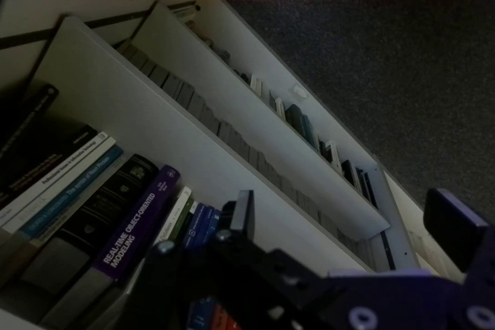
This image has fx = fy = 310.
Which way should the thin white book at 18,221 slide to get farther from the centre of the photo, left or right?
Left.
When adding a border on one side to centre the shelf board at 166,40, which side is left without a border, right or left?
Right.
Would the shelf board at 166,40 be left of centre in a horizontally flipped copy of this image?
No.
Where should a robot be, right or left of the thin white book, to pull it away from the side edge of the picture it's nearest?
Right.
